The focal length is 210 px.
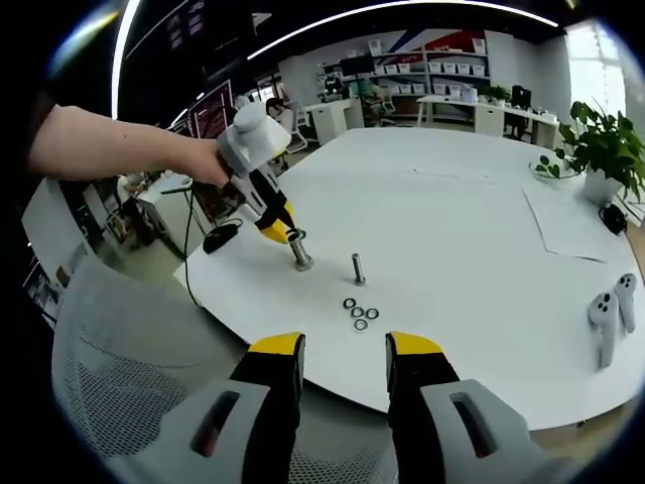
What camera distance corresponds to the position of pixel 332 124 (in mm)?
3210

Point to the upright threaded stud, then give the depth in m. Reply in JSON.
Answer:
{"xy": [357, 267], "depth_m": 0.300}

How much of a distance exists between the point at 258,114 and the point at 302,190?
1.422ft

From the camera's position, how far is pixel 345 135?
3.468 ft

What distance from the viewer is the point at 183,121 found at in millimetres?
3594

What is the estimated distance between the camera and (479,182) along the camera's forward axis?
0.470m

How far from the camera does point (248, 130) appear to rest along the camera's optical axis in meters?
0.188

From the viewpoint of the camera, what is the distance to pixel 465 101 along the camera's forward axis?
2031mm

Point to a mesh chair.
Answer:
(121, 353)

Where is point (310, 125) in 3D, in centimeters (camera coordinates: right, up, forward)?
(-49.6, 225.1, 369.7)

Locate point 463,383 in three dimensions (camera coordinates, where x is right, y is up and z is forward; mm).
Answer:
(45, -51, 53)

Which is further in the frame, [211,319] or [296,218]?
[296,218]

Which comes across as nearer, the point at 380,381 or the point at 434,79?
the point at 380,381

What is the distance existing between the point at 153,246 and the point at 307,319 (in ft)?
11.010

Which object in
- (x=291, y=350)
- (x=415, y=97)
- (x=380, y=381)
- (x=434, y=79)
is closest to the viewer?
(x=291, y=350)

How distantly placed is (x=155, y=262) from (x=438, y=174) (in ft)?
9.638

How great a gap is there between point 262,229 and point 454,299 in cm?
28.8

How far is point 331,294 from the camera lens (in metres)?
0.318

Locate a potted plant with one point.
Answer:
(600, 151)

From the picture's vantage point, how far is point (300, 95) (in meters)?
4.607
